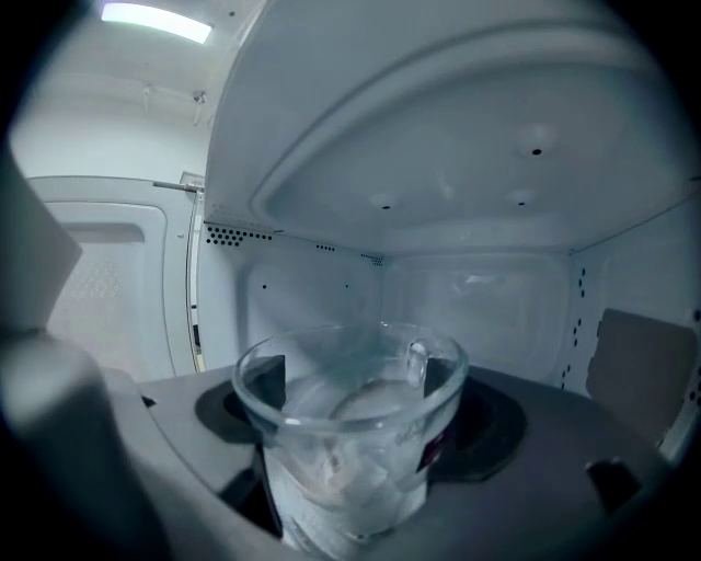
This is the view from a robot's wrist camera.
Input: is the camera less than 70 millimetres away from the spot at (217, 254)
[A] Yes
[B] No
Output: B
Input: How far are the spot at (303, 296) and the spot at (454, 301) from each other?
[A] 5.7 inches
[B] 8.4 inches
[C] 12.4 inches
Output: B
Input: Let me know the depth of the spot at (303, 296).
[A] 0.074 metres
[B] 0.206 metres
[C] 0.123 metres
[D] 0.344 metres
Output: B
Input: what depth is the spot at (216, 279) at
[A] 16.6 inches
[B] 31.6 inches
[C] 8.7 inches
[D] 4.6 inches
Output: D
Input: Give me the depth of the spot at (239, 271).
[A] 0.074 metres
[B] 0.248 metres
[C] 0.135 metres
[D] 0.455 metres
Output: C
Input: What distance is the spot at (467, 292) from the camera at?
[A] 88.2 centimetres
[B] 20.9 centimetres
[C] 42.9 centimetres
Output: B
